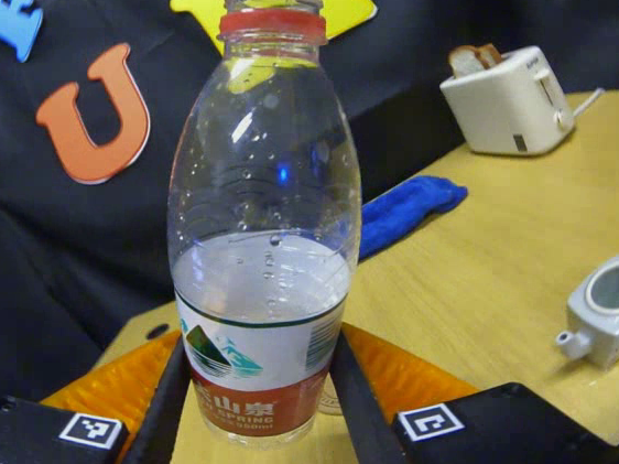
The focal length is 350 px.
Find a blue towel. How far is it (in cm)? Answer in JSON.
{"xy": [426, 195], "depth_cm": 43.3}
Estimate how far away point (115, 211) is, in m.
0.663
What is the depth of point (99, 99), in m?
0.635
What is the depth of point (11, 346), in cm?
56.6
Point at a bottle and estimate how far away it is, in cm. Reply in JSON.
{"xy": [265, 175], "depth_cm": 8.6}
